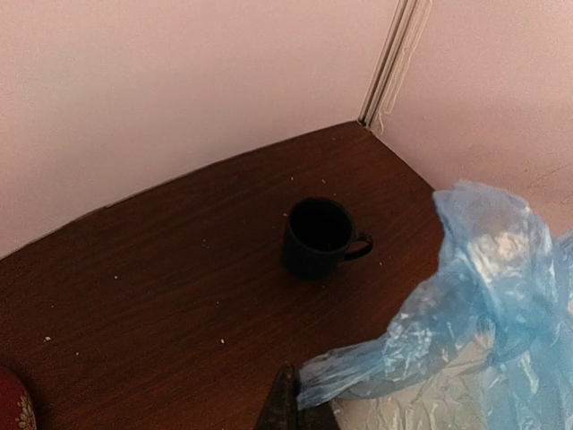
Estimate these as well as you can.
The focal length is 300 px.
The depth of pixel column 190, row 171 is 20.5 inches.
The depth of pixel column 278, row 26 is 16.0 inches.
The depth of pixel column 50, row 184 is 13.6 inches.
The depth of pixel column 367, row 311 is 16.1 inches.
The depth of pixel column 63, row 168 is 13.6 inches.
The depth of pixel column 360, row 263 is 18.0 inches.
